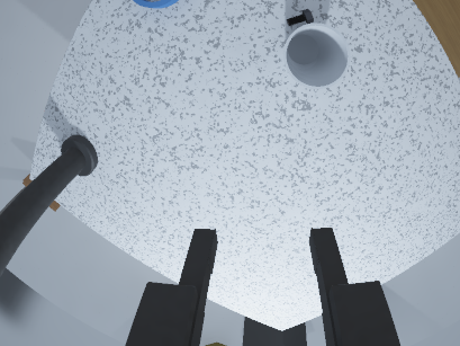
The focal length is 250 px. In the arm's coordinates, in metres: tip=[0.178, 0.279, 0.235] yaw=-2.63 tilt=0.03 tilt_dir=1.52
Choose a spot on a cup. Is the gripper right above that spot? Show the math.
Cup: pixel (316, 55)
Going straight down, the gripper lands at: (264, 93)
Gap right in the picture ≈ 0.078 m
Gap up in the picture ≈ 0.059 m
Picture right, in the arm's axes = (cos(yaw), sin(yaw)) = (cos(-2.63), sin(-2.63)) = (-0.872, -0.490)
Picture up, in the arm's axes = (-sin(yaw), cos(yaw)) = (0.490, -0.872)
Move = gap right × picture right + gap up × picture up = 0.078 × (-0.872, -0.490) + 0.059 × (0.490, -0.872) = (-0.039, -0.090) m
New position = tip + move = (0.178, 0.279) + (-0.039, -0.090) = (0.139, 0.189) m
Distance to move = √((-0.039)² + (-0.090)²) = 0.098 m
Lined up (within 0.02 m)? 0.098 ≥ 0.02, so no
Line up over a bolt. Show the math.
Bolt: pixel (301, 18)
Going straight down, the gripper lands at: (264, 93)
Gap right in the picture ≈ 0.055 m
Gap up in the picture ≈ 0.115 m
Picture right, in the arm's axes = (cos(yaw), sin(yaw)) = (cos(-2.63), sin(-2.63)) = (-0.872, -0.490)
Picture up, in the arm's axes = (-sin(yaw), cos(yaw)) = (0.490, -0.872)
Move = gap right × picture right + gap up × picture up = 0.055 × (-0.872, -0.490) + 0.115 × (0.490, -0.872) = (0.008, -0.127) m
New position = tip + move = (0.178, 0.279) + (0.008, -0.127) = (0.186, 0.152) m
Distance to move = √(0.008² + (-0.127)²) = 0.127 m
Lined up already (within 0.02 m)? 0.127 ≥ 0.02, so no
